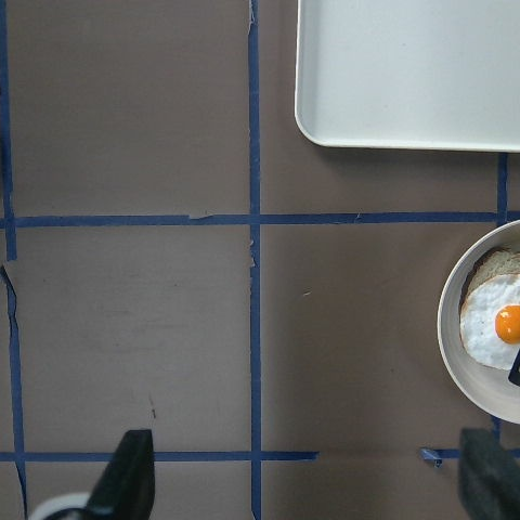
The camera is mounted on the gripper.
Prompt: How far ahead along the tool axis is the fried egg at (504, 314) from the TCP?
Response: About 31.0cm.

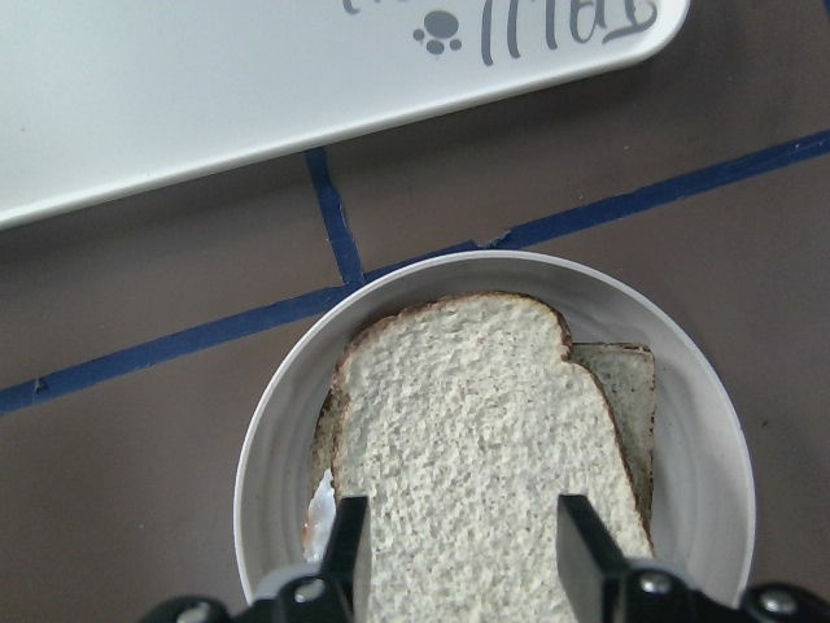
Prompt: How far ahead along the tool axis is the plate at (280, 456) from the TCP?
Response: About 7.4cm.

